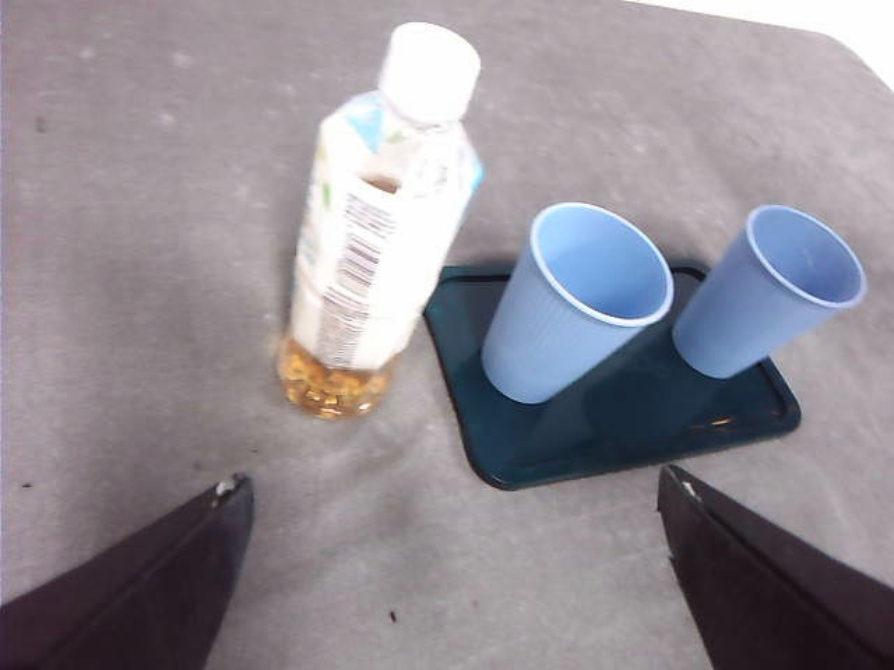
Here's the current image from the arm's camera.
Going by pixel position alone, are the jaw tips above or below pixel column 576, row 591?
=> In the frame, the jaw tips are above pixel column 576, row 591.
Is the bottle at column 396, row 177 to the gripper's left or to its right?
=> Going by the photo, left.
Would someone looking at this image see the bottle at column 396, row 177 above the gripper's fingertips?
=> Yes.
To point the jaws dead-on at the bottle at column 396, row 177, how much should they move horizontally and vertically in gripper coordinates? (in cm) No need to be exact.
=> It's 2 cm to the left and 4 cm up in the gripper's frame.
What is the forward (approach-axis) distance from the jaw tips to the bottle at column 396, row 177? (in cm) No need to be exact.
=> 13 cm from the fingertips.
